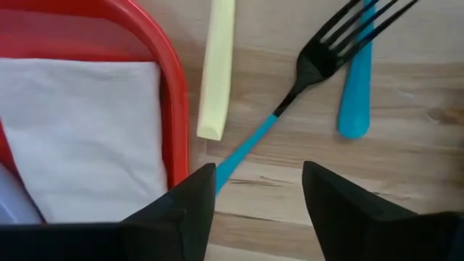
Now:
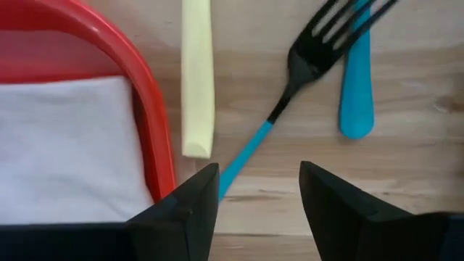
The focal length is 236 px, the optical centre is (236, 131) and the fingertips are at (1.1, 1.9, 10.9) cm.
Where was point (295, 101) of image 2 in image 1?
[299, 99]
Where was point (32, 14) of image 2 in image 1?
[88, 5]
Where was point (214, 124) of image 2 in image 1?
[228, 112]
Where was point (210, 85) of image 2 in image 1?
[227, 77]
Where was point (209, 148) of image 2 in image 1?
[220, 133]
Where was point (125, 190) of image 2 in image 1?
[142, 160]
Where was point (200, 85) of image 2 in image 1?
[219, 76]
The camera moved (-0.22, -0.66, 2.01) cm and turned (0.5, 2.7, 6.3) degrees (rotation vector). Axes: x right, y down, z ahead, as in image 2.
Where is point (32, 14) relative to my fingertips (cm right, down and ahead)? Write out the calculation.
Match in image 1: (88, 5)
Lens distortion: small
Without the rotation = (88, 5) rotated by (-0.5, -2.7, -6.3) degrees = (59, 22)
Shift in x = 59 - 32 = 27 px
Pixels from centre = 59 - 236 = -177 px
Depth = (focal length * move right - pixels from centre * move ahead) / shift = (236 * (-0.22) - (-177) * 2.01) / 27 = (-51.92 - (-355.77)) / 27 = 303.85 / 27 = 11.3 cm
Right of the camera: about -9.9 cm
Down from the camera: about -5.7 cm
Offset = (right, down, depth) - fingertips = (-9.9, -5.7, 11.3) - (1.1, 1.9, 10.9) = (-11.0, -7.6, 0.4) cm
Between the fingers? no
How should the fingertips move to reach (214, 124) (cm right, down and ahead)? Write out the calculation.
Match in image 1: (228, 112)
Lens distortion: small
Without the rotation = (228, 112) rotated by (-0.5, -2.7, -6.3) degrees = (215, 116)
Shift in y = 116 - 124 = -8 px, too small to triangulate
Estimated depth: about 15.2 cm
Right of the camera = (x - centre x) * depth / focal length = (214 - 236) * 15.2 / 236 = -1.4 cm
Down from the camera = (y - centre y) * depth / focal length = (124 - 131) * 15.2 / 236 = -0.5 cm
Offset = (right, down, depth) - fingertips = (-1.4, -0.5, 15.2) - (1.1, 1.9, 10.9) = (-2.5, -2.4, 4.3) cm
Between the fingers? no
